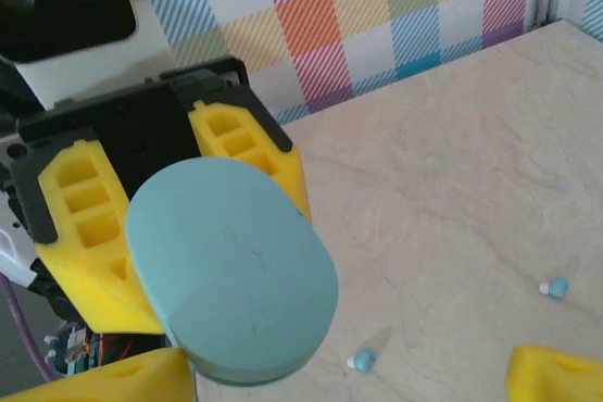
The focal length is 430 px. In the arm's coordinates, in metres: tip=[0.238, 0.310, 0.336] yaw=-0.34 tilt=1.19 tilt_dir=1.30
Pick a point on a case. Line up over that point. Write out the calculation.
Case: at (234, 266)
Where the gripper would land: below the picture
Offset right in the picture ≈ -0.024 m
Offset up in the picture ≈ 0.019 m
Picture right, in the arm's axes = (cos(yaw), sin(yaw)) = (cos(-0.34), sin(-0.34)) = (0.943, -0.333)
Picture up, in the arm's axes = (-sin(yaw), cos(yaw)) = (0.333, 0.943)
Move = offset right × picture right + offset up × picture up = -0.024 × (0.943, -0.333) + 0.019 × (0.333, 0.943) = (-0.016, 0.026) m
Target = tip + move = (0.238, 0.310) + (-0.016, 0.026) = (0.222, 0.336) m
Distance to move = √((-0.016)² + 0.026²) = 0.031 m
Lined up before the move (within 0.02 m)? 0.031 ≥ 0.02, so no
